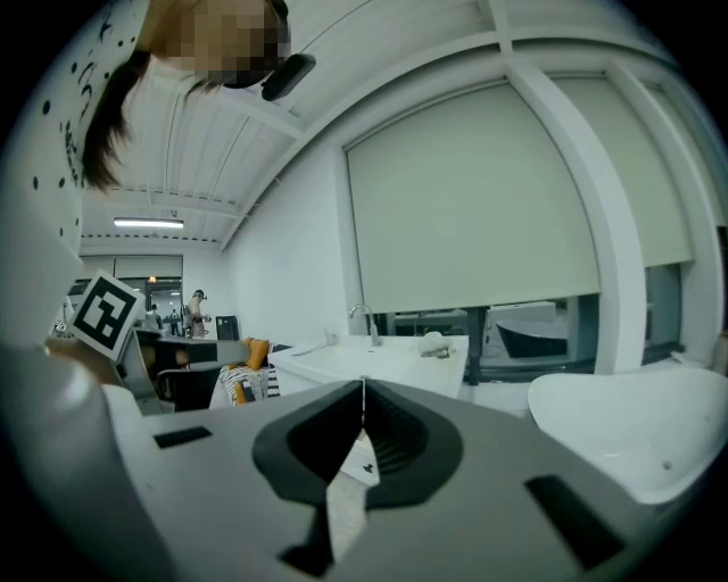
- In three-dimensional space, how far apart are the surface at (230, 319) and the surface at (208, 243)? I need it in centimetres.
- It's about 202.0 centimetres.
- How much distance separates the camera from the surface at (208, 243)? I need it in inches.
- It's about 123.3 inches away.
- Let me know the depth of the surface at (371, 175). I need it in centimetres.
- I'd say 124.1 centimetres.
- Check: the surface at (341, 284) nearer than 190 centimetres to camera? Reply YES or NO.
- YES.
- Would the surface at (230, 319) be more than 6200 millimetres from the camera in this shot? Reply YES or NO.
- NO.
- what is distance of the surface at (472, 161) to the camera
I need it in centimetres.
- Depth: 80.7 centimetres.
